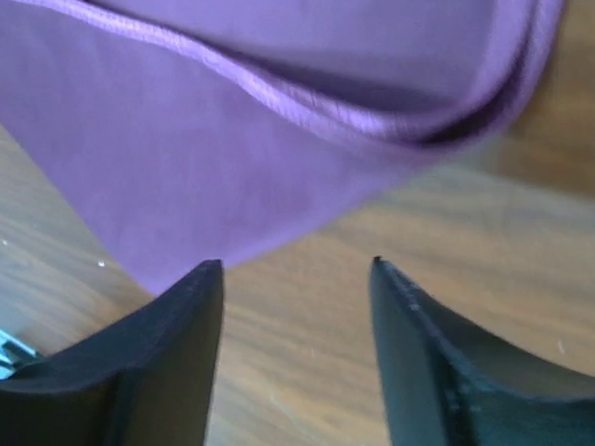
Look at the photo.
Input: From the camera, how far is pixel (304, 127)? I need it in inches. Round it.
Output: 8
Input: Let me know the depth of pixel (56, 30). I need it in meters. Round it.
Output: 0.25
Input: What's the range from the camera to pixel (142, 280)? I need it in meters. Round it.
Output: 0.31
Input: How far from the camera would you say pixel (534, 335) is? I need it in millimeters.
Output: 191
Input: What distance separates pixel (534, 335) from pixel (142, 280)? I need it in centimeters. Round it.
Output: 22
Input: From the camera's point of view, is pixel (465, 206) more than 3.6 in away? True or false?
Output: True.
